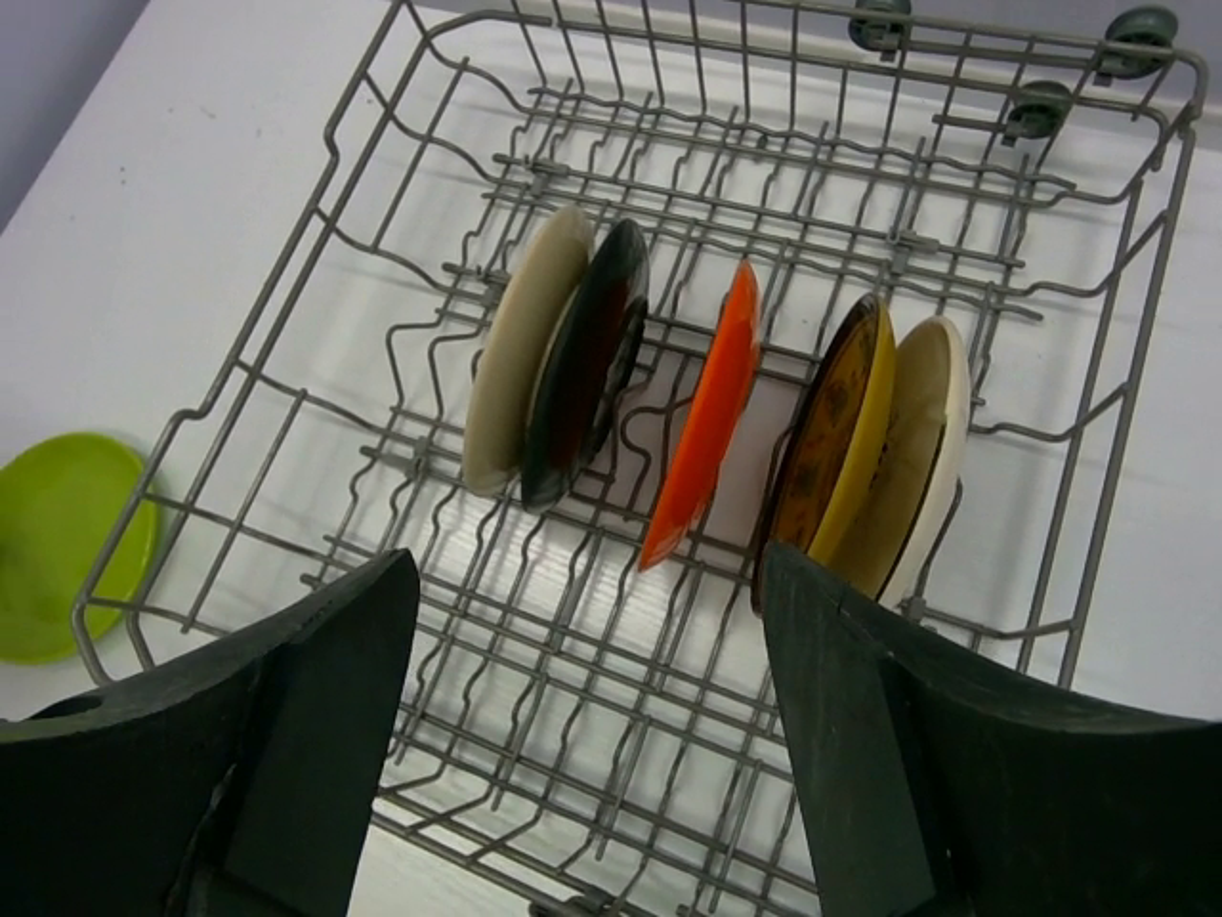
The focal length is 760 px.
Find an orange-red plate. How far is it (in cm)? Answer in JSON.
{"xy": [722, 386], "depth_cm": 28.5}
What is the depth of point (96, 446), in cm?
49.5
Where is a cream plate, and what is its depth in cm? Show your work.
Location: (548, 276)
Endpoints: (473, 490), (571, 204)
Size in pixels = √((571 - 473)² + (490 - 204)²) = 302 px
Physical size ≈ 13.6 cm
Depth = focal length · physical size / size in pixels = 760 · 13.6 / 302 = 34.2 cm
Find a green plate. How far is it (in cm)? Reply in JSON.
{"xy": [65, 488], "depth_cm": 49.9}
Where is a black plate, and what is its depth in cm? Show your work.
Location: (587, 371)
Endpoints: (535, 511), (639, 230)
Size in pixels = √((639 - 535)² + (511 - 230)²) = 300 px
Physical size ≈ 13.4 cm
Depth = focal length · physical size / size in pixels = 760 · 13.4 / 300 = 33.9 cm
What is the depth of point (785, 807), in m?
0.360
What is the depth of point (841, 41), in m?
0.441
